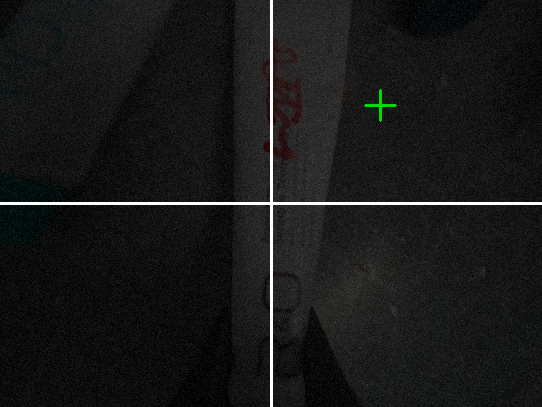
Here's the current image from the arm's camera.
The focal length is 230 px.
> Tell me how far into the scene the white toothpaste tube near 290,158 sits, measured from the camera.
7.7 cm
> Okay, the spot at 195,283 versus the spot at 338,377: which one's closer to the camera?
the spot at 338,377
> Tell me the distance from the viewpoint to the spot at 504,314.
12.2 cm
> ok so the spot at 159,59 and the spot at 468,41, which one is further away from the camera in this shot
the spot at 468,41
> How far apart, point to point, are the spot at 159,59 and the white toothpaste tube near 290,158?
7.3 cm
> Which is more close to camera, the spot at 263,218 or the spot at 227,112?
the spot at 263,218
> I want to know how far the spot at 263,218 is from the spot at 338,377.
4.6 cm
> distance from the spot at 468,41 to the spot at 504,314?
13.5 cm
